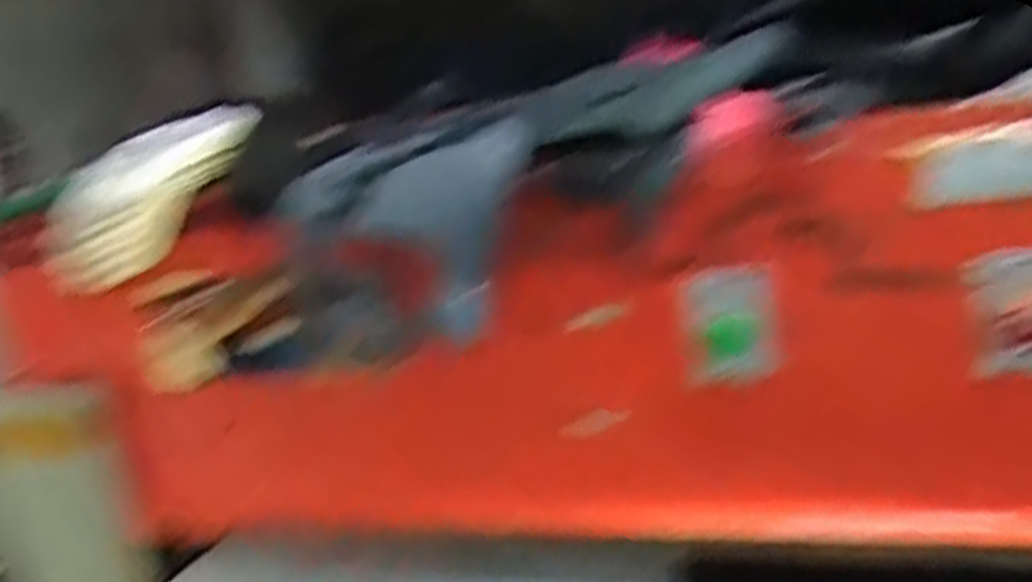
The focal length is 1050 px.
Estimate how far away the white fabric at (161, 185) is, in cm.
94.6
